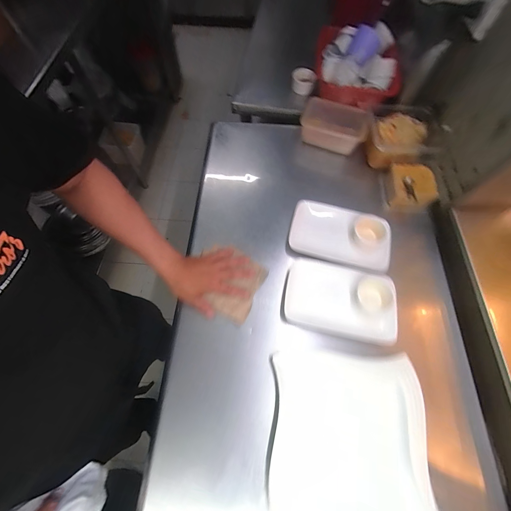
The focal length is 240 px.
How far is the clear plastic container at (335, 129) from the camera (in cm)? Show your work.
Edges: (300, 118), (366, 135)
Actual size ≈ 20.0 cm
Size in the image = √((366 − 300)² + (135 − 118)²) = 68 px
Depth = focal length × actual size / size in the image = 240 × 20.0 / 68 = 70.6 cm
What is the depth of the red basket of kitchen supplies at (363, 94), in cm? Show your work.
Edges: (315, 70), (400, 70)
Actual size ≈ 23.7 cm
Size in the image = 400 − 315 = 85 px
Depth = focal length × actual size / size in the image = 240 × 23.7 / 85 = 66.9 cm
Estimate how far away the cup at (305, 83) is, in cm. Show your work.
Edges: (303, 67), (303, 96)
Actual size ≈ 8.6 cm
Size in the image = 96 − 67 = 29 px
Depth = focal length × actual size / size in the image = 240 × 8.6 / 29 = 71.2 cm
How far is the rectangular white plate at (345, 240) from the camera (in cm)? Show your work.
Edges: (290, 224), (391, 247)
Actual size ≈ 23.9 cm
Size in the image = √((391 − 290)² + (247 − 224)²) = 104 px
Depth = focal length × actual size / size in the image = 240 × 23.9 / 104 = 55.2 cm
